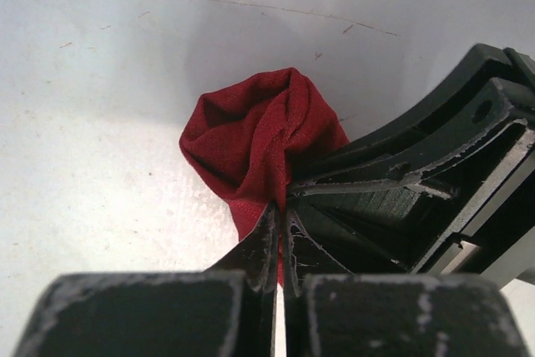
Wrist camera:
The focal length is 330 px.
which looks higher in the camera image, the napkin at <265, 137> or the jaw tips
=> the napkin at <265, 137>
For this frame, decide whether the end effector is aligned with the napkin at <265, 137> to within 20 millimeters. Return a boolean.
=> false
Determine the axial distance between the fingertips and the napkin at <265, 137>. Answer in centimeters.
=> approximately 1.7 centimeters
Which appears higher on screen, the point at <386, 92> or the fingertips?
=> the point at <386, 92>
